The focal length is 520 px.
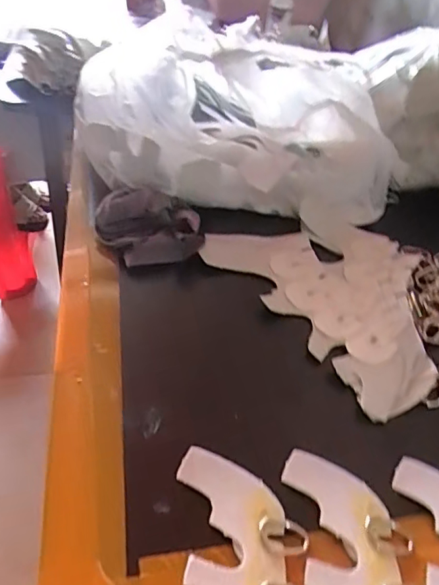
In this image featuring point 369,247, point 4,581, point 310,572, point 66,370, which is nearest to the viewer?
point 310,572

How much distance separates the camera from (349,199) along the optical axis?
20.89 inches

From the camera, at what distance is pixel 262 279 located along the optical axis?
449mm

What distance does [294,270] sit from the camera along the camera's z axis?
1.515 feet

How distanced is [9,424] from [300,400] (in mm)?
961

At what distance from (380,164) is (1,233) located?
1.046 meters

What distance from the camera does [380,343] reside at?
1.305 ft

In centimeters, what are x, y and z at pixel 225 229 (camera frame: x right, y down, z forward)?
(0.6, -6.1, 50.3)

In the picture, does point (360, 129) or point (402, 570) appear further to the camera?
point (360, 129)

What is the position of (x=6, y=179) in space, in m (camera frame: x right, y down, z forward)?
(-0.542, -0.288, 1.314)

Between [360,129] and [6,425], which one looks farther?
[6,425]

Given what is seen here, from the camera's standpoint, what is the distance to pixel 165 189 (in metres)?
0.504

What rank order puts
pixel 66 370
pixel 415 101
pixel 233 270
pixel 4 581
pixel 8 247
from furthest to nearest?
1. pixel 8 247
2. pixel 4 581
3. pixel 415 101
4. pixel 233 270
5. pixel 66 370

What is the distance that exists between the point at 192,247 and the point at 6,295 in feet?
3.693

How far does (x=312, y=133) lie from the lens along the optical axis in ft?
1.841

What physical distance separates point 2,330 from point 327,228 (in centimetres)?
108.6

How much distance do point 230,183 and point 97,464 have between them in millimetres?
299

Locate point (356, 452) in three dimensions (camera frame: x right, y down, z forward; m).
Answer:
(0.096, 0.112, 0.363)

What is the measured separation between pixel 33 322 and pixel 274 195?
101.4 centimetres

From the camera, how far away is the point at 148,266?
45.4cm

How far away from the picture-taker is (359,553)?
285 mm

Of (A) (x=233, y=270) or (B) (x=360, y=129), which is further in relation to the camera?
(B) (x=360, y=129)

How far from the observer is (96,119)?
19.95 inches
